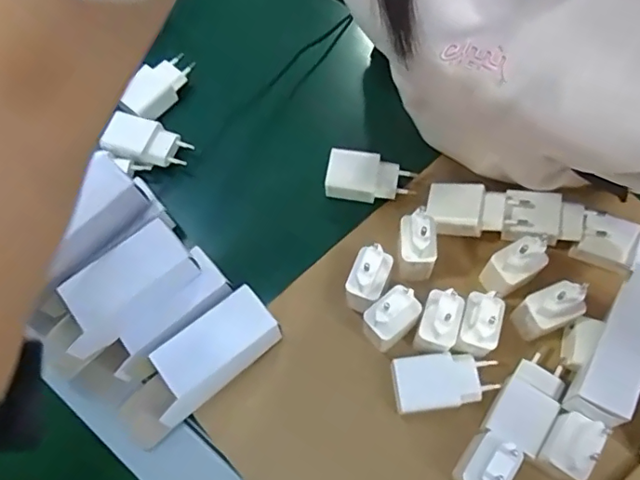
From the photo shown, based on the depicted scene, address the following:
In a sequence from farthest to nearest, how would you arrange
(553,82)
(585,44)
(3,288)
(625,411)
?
(625,411), (3,288), (553,82), (585,44)

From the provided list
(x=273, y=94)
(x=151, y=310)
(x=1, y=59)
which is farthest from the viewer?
(x=273, y=94)

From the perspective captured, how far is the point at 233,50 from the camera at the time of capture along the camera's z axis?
52.9 cm

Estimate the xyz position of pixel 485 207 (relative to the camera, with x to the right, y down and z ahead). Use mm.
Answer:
(134, -26, 426)

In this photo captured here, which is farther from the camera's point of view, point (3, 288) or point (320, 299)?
point (320, 299)

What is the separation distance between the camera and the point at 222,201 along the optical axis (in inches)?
22.17

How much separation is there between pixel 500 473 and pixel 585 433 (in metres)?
0.064

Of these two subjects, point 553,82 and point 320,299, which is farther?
point 320,299

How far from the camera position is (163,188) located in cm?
51.8

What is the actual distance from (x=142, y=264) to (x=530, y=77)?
0.298 m

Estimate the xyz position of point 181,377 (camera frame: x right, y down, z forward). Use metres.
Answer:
(-0.100, 0.100, 0.388)

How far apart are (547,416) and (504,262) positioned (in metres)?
0.113

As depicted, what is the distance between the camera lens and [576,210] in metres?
0.423

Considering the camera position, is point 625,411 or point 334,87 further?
point 334,87

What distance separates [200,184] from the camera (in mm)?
544

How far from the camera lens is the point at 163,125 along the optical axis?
0.495 metres

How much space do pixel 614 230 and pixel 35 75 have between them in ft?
1.350

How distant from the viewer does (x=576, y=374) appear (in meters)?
0.384

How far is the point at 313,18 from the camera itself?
54.6 cm

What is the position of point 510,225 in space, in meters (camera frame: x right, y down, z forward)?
(0.154, -0.012, 0.425)

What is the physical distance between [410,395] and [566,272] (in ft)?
0.580

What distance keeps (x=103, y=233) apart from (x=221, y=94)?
0.666 ft

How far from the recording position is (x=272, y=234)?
1.972 feet
